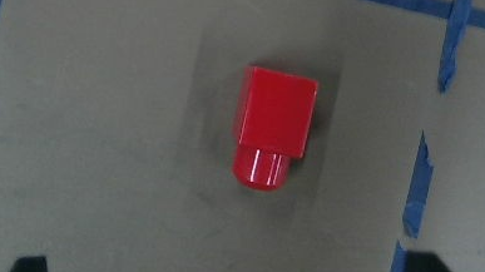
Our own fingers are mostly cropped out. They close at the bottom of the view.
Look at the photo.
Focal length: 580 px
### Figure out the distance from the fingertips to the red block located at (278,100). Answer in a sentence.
The distance separating the red block located at (278,100) from the fingertips is 0.106m.

